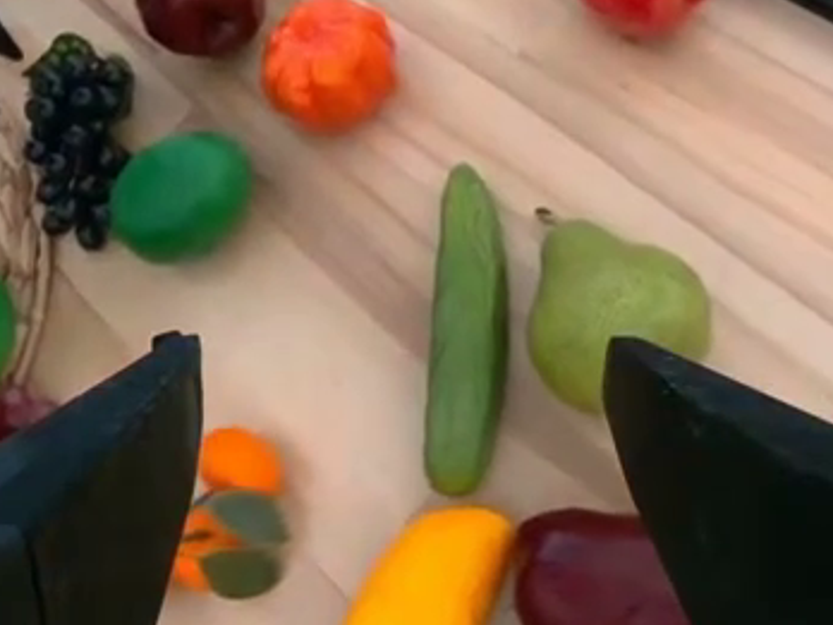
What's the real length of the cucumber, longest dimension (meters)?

0.158

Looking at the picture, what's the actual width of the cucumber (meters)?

0.037

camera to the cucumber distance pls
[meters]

0.373

